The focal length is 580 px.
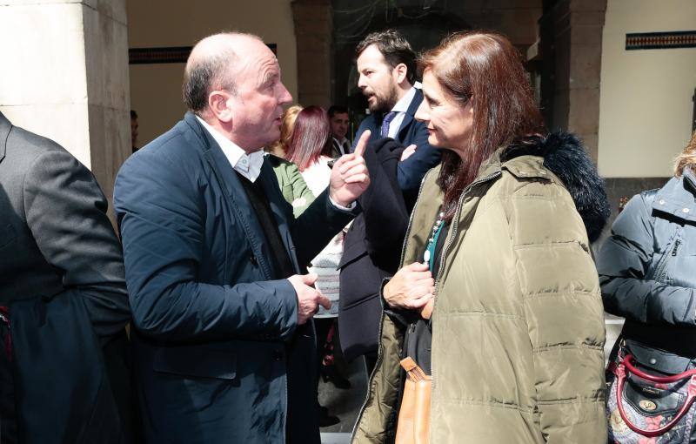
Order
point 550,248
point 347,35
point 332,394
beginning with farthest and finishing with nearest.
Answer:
point 347,35
point 332,394
point 550,248

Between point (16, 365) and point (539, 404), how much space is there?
124 cm

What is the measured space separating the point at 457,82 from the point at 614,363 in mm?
1315

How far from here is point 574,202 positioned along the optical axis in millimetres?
1476

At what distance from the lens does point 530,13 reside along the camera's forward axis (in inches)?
337

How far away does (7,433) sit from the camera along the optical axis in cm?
135

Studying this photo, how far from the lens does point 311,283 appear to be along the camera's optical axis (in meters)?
1.69

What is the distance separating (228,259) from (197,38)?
7063 mm

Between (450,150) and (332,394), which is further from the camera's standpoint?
(332,394)

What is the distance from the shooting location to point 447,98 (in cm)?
166

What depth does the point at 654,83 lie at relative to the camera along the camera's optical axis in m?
7.22

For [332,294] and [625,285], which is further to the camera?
[332,294]

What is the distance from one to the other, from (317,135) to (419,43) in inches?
234

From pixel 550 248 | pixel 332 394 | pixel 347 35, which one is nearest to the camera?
pixel 550 248

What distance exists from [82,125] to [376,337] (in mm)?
2090

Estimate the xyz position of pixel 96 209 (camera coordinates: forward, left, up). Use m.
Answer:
(1.49, 0.65, 0.03)

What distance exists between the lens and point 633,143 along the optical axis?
732 centimetres

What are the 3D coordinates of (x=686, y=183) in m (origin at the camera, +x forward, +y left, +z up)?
(2.12, -1.23, 0.14)

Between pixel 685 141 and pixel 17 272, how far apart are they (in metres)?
7.76

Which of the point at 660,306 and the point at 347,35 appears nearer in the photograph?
the point at 660,306

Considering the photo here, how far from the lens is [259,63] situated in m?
1.73

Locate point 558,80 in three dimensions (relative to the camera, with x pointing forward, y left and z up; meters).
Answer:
(7.64, -2.75, 1.85)

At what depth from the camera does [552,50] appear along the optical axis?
7.86m
